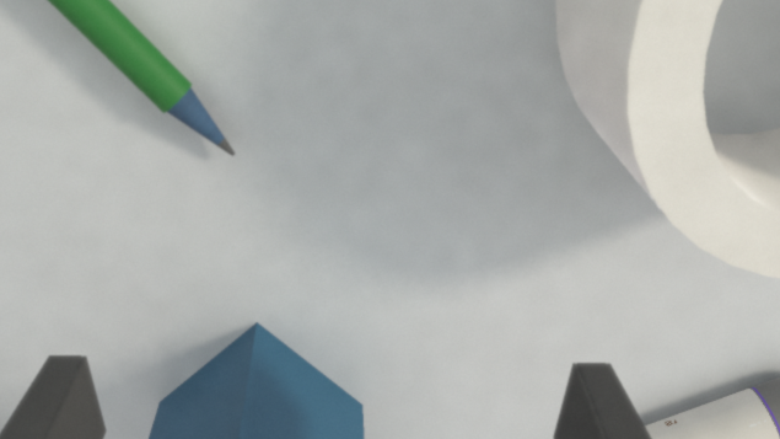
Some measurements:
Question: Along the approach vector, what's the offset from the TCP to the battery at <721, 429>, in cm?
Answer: 4.7 cm.

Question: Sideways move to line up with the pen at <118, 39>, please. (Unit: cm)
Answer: Around 4.7 cm left.

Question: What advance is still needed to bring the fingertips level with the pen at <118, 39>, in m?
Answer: Roughly 0.052 m ahead of the tips.

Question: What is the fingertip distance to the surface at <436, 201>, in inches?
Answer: 2.7 in in a straight line.

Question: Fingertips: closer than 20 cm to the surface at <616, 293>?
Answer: Yes.

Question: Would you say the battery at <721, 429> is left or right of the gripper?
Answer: That's right.

